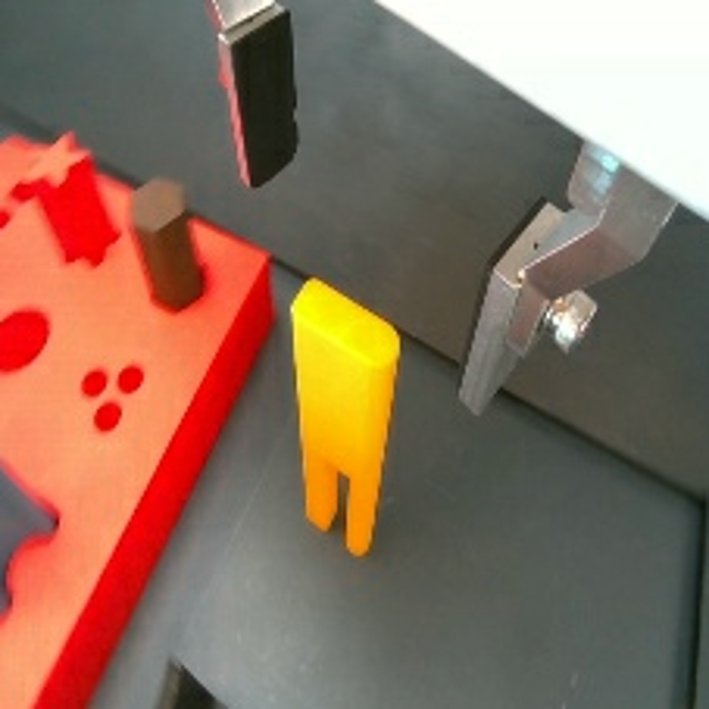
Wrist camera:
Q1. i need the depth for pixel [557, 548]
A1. Around 295 millimeters.

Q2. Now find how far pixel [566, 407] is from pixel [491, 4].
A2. Around 282 millimeters.

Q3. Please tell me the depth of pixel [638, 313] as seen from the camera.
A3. Around 301 millimeters.

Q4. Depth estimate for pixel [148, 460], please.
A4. Around 252 millimeters.

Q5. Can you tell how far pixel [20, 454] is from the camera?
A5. Around 250 millimeters.

